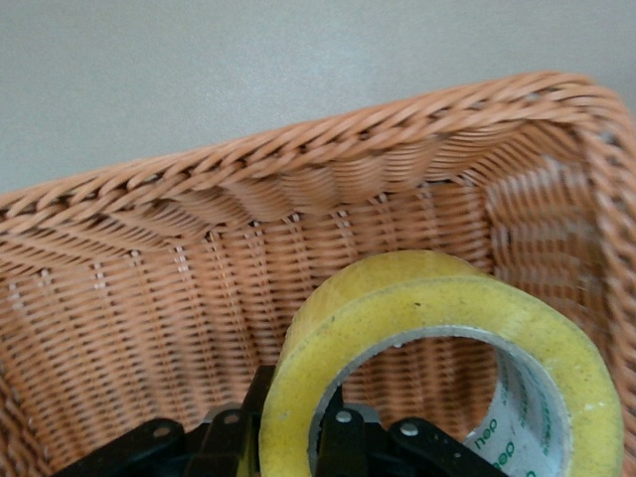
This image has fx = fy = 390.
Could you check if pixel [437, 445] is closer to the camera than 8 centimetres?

Nope.

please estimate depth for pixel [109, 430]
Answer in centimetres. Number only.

22.5

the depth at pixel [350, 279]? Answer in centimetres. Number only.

13.3

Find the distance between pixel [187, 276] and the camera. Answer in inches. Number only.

8.0

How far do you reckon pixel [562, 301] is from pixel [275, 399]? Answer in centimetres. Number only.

13.3

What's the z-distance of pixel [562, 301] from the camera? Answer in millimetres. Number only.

169

